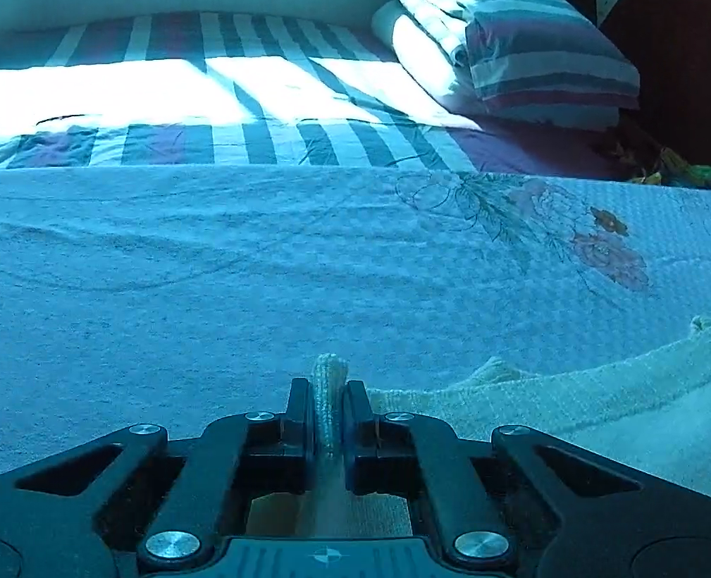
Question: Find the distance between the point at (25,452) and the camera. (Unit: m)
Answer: Around 0.133 m

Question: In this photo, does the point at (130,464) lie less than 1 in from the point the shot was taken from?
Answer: No

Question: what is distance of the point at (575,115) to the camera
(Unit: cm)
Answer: Around 116.4 cm

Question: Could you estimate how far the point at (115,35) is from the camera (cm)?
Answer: Around 122.0 cm

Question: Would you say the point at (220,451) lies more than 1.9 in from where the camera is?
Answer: Yes

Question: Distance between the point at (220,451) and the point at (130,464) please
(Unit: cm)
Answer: Around 1.6 cm

